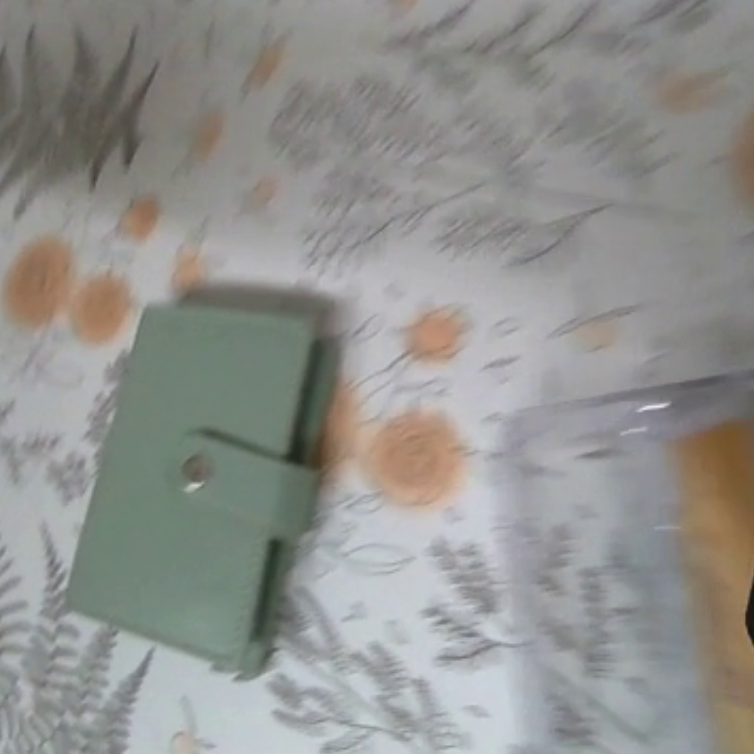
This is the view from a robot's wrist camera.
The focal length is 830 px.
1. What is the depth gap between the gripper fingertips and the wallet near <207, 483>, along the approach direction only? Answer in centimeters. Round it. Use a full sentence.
Projected onto the approach axis, the distance from the fingertips to the wallet near <207, 483> comes to 13 cm.
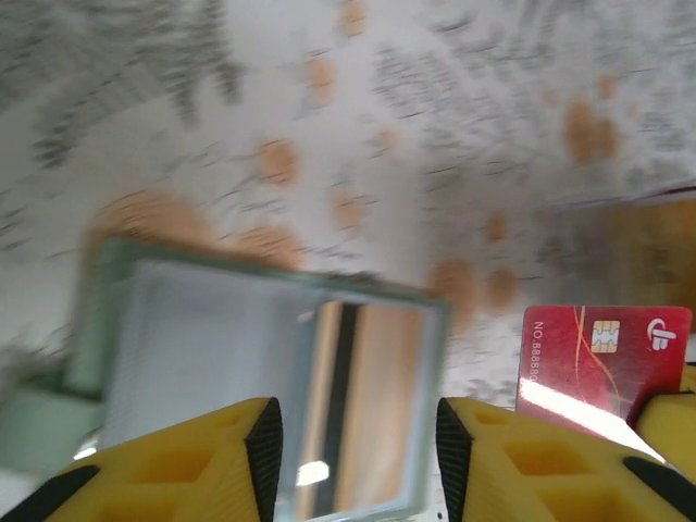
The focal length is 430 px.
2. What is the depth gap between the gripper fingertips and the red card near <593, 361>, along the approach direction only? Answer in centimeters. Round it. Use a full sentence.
Projected onto the approach axis, the distance from the fingertips to the red card near <593, 361> comes to 4 cm.
